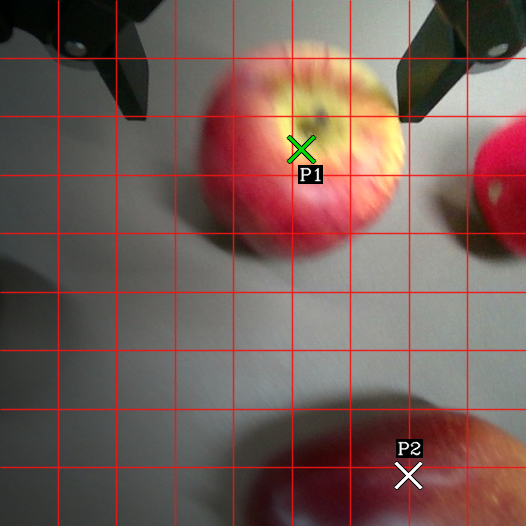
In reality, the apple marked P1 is 68 millimeters wide.
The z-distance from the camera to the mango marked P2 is 129 millimeters.
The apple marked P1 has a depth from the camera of 133 millimeters.
